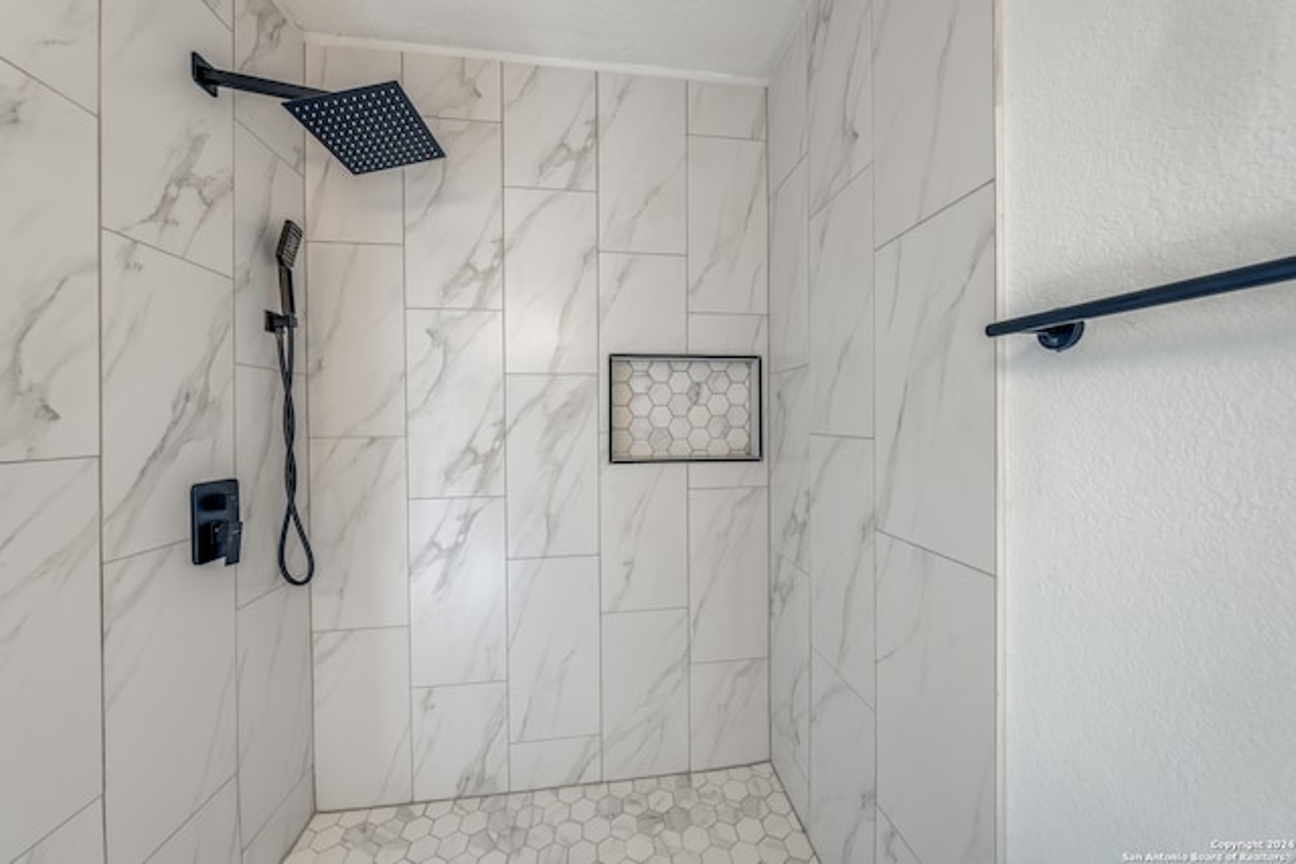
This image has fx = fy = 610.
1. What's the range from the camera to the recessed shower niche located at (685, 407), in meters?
~1.847 m
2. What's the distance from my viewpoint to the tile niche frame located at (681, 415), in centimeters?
~184.8 cm
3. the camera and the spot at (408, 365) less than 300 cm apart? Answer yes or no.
yes
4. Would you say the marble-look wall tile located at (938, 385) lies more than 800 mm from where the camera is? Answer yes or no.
yes
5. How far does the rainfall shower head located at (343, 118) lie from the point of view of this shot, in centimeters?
~135.2 cm
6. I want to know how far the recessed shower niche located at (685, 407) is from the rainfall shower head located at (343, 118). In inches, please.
~43.9 in
